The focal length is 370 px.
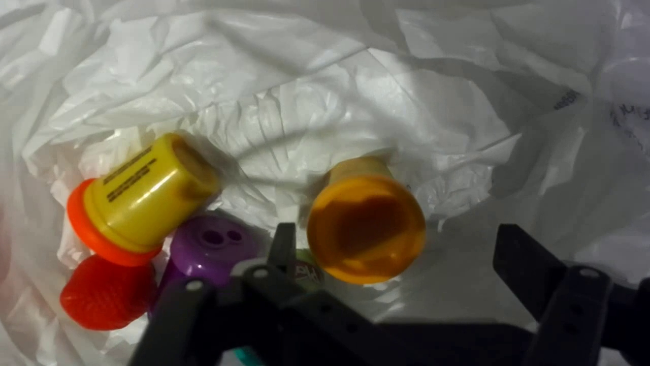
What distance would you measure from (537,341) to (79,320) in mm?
213

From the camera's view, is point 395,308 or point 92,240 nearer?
point 92,240

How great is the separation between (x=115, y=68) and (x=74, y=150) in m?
0.047

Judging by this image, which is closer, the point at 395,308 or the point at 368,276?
the point at 368,276

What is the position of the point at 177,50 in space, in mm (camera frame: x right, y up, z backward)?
(-65, 58, -162)

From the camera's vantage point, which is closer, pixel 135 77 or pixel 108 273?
pixel 135 77

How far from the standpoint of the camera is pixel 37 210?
194mm

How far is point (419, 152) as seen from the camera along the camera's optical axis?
0.194m

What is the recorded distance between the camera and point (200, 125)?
18.9 centimetres

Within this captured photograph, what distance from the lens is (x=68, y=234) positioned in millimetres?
210

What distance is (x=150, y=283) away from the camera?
0.214 m

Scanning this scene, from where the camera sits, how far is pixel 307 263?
0.216 m

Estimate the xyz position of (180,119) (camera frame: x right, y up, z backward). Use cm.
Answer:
(-7.2, 3.2, -18.3)

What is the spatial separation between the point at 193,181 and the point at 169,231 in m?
0.034

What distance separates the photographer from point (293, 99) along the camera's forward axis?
0.186 metres

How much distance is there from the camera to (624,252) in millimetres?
139

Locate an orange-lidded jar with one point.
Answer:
(365, 229)

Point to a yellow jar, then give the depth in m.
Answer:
(147, 193), 0.171 m

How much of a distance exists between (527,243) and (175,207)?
15.1 cm
